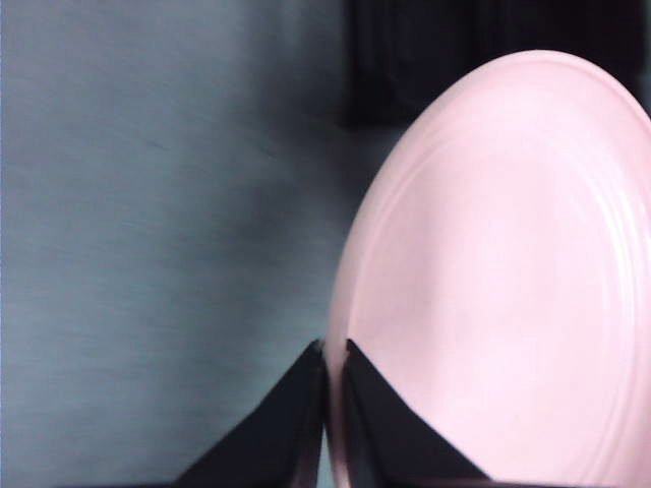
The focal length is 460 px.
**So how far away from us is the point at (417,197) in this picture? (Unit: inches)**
6.5

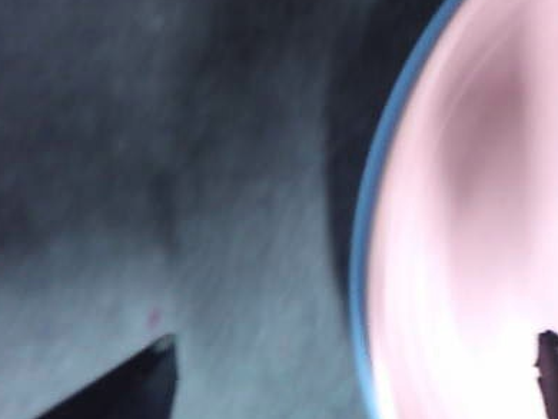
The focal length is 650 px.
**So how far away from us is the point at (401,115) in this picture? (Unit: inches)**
5.7

